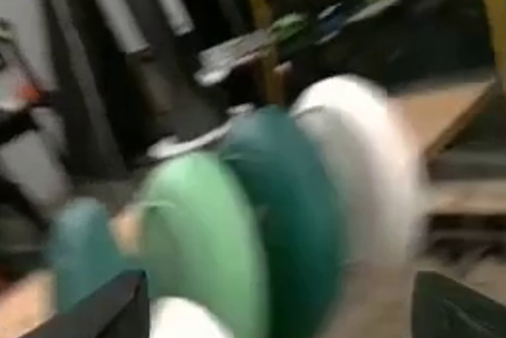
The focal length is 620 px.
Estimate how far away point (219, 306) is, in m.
0.510
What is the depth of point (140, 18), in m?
2.125
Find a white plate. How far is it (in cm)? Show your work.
Location: (344, 112)
Edge pixels: (333, 78), (410, 262)
Size in the image = √((410 − 333)² + (262 − 78)²) = 199 px
Physical size ≈ 20.3 cm
Depth = focal length × physical size ÷ size in the image = 620 × 20.3 ÷ 199 = 63.2 cm
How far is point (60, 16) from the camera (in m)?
3.941
